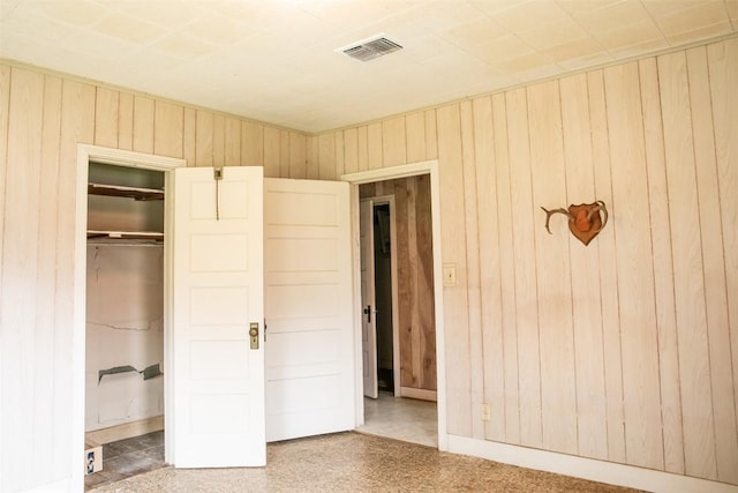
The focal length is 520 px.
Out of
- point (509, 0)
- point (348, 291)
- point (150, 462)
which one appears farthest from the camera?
point (348, 291)

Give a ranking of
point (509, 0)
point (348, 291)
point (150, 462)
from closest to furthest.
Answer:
point (509, 0) → point (150, 462) → point (348, 291)

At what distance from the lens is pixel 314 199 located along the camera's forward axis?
14.8 feet

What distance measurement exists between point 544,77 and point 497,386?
217 cm

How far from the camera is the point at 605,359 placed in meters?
3.32

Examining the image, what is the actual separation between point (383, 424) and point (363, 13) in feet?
11.5

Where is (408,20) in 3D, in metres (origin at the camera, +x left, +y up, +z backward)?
(-0.21, 1.17, -2.71)

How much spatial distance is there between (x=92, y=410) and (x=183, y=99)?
2683 mm

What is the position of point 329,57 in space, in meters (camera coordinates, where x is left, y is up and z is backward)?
(0.24, 1.14, -3.17)

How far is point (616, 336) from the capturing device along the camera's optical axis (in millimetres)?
3287

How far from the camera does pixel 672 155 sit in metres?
3.12

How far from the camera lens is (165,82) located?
11.7 feet

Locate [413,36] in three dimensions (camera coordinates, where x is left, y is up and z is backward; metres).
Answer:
(-0.25, 1.16, -2.90)

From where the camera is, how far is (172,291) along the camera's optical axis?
3.87m

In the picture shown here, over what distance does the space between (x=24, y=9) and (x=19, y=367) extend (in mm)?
1985

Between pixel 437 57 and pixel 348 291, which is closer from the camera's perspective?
pixel 437 57

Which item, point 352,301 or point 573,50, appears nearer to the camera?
point 573,50

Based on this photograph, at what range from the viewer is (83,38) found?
2873mm

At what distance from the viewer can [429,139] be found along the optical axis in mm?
4168

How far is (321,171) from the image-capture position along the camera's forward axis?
16.1 ft

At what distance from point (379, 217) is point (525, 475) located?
359 cm

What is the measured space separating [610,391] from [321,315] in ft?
7.50

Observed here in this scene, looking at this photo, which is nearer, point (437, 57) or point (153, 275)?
point (437, 57)
